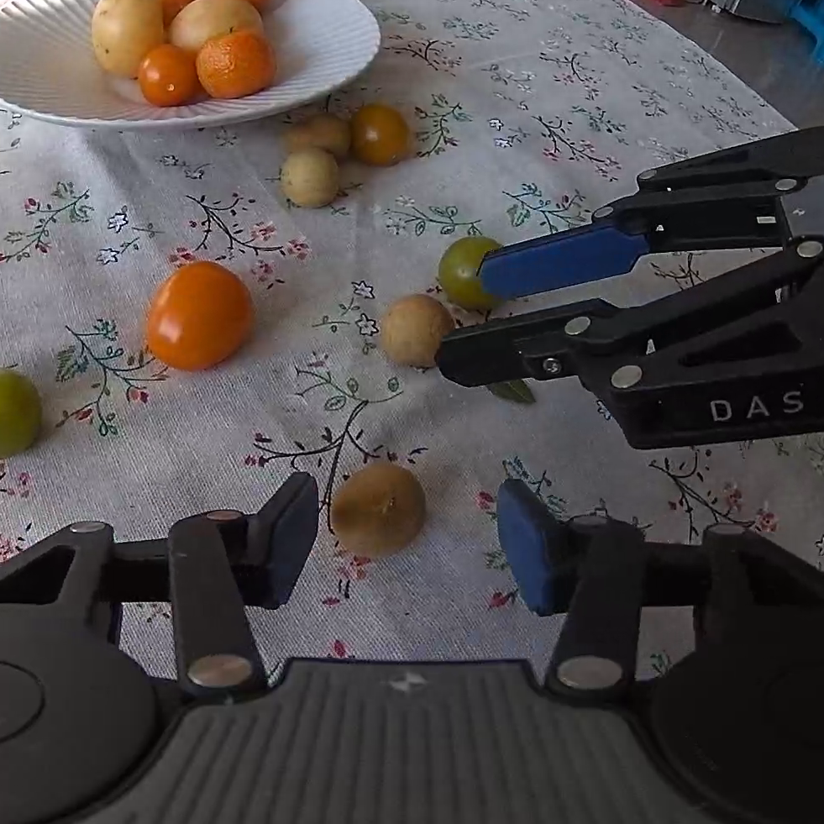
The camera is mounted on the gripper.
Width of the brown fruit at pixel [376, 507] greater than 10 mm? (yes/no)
Yes
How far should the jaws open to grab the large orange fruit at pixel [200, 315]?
Around 36 mm
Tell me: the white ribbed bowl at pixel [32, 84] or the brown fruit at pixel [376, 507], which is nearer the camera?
The brown fruit
